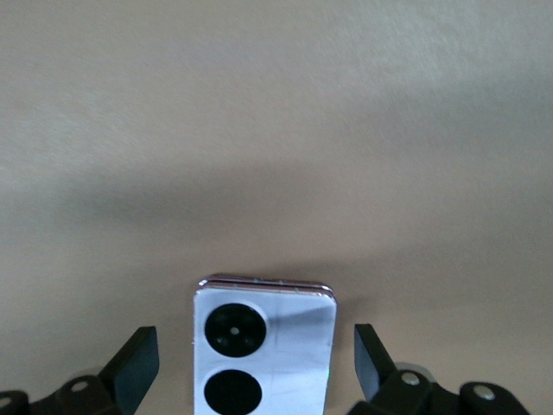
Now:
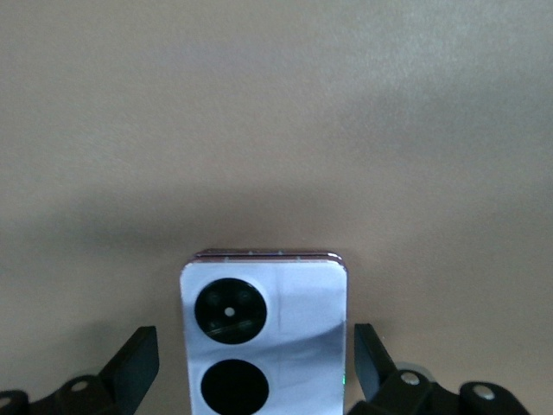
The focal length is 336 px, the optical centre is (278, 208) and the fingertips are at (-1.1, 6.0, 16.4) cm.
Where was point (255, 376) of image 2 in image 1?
[251, 384]
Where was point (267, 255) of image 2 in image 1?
[270, 284]
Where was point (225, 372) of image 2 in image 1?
[226, 379]
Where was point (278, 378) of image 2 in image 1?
[271, 387]
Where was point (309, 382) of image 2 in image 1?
[298, 391]
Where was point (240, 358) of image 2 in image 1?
[240, 369]
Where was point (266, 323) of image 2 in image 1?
[264, 341]
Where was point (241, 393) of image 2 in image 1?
[238, 397]
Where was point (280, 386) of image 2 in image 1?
[272, 393]
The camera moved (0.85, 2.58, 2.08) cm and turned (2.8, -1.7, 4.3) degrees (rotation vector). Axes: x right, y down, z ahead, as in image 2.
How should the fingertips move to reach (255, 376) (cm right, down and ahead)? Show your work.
In image 1: (251, 384)
Lens distortion: small
Without the rotation = (251, 384) rotated by (-2.8, 1.7, -4.3) degrees = (275, 406)
Disparity in y = 406 − 376 = 30 px
Pixels from centre = 406 − 208 = 198 px
Depth = (focal length × move down − pixels from centre × move ahead) ÷ disparity = (336 × 2.58 − 198 × 2.08) ÷ 30 = (866.88 − 411.84) ÷ 30 = 455.04 ÷ 30 = 15.2 cm
Right of the camera = (x − centre x) × depth ÷ focal length = (255 − 278) × 15.2 ÷ 336 = -1.0 cm
Down from the camera = (y − centre y) × depth ÷ focal length = (376 − 208) × 15.2 ÷ 336 = 7.6 cm
Offset = (right, down, depth) − fingertips = (-1.0, 7.6, 15.2) − (-1.1, 6.0, 16.4) = (0.1, 1.6, -1.2) cm
Would closing now pinch that exact spot? maybe
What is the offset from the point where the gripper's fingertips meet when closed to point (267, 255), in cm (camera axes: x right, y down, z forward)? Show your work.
In image 1: (270, 284)
Lens distortion: small
Without the rotation = (270, 284) rotated by (-2.8, 1.7, -4.3) degrees = (286, 301)
Disparity in y = 301 − 255 = 46 px
Pixels from centre = 301 − 208 = 93 px
Depth = (focal length × move down − pixels from centre × move ahead) ÷ disparity = (336 × 2.58 − 93 × 2.08) ÷ 46 = (866.88 − 193.44) ÷ 46 = 673.44 ÷ 46 = 14.6 cm
Right of the camera = (x − centre x) × depth ÷ focal length = (267 − 278) × 14.6 ÷ 336 = -0.5 cm
Down from the camera = (y − centre y) × depth ÷ focal length = (255 − 208) × 14.6 ÷ 336 = 2.0 cm
Offset = (right, down, depth) − fingertips = (-0.5, 2.0, 14.6) − (-1.1, 6.0, 16.4) = (0.6, -4.0, -1.8) cm
Would closing now pinch that exact spot? no
